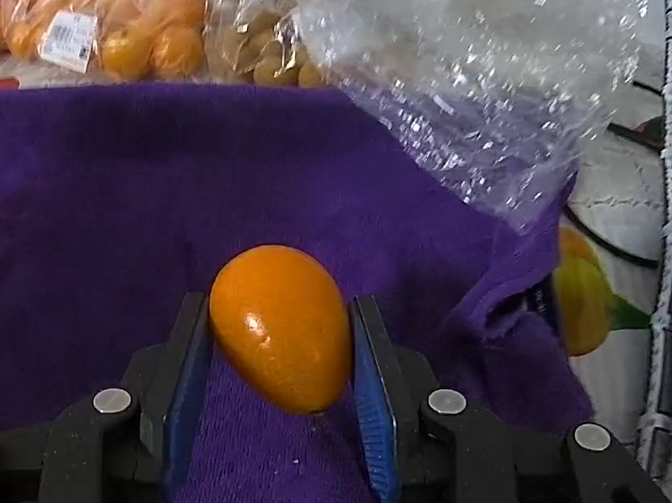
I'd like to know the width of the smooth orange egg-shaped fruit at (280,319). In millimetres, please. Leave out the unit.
29
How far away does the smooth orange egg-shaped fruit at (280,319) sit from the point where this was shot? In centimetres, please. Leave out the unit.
10.2
